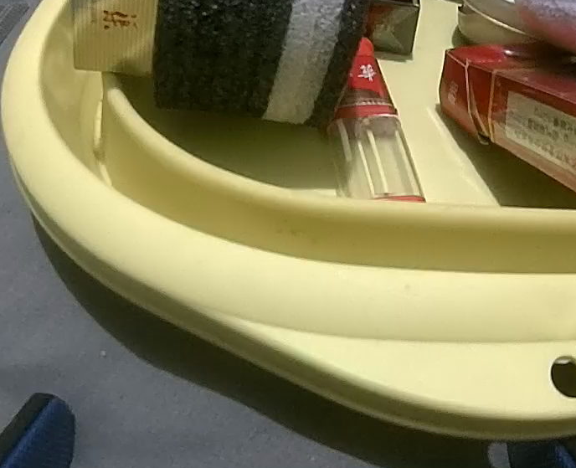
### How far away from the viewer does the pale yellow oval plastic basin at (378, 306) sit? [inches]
3.1in.

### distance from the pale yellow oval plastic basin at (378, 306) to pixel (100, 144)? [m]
0.084m.

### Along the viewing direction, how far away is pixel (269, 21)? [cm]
10.6cm.

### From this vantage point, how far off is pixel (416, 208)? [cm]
9.2cm.

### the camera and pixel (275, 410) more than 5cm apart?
Yes.

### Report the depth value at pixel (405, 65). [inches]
6.7in.

